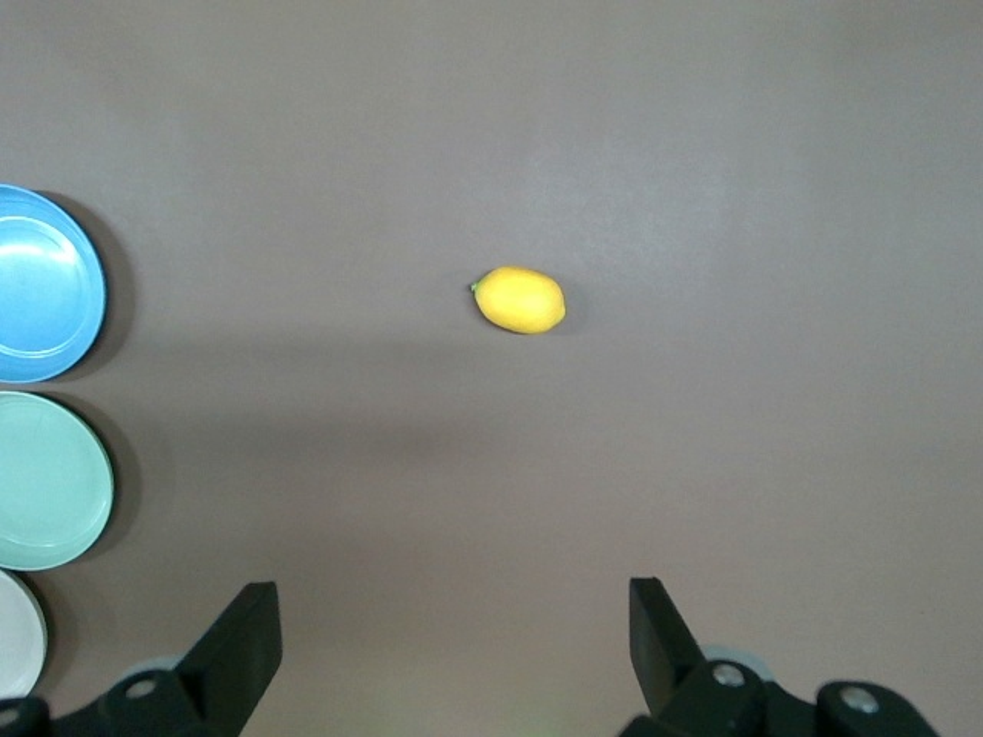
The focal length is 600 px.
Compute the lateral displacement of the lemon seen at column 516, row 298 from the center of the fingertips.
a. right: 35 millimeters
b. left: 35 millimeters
a.
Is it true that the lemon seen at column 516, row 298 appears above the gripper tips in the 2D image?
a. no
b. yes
b.
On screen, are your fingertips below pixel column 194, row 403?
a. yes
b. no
a.
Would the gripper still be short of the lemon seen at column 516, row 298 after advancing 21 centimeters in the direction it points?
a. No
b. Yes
b.
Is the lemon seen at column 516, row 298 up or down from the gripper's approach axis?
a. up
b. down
a.
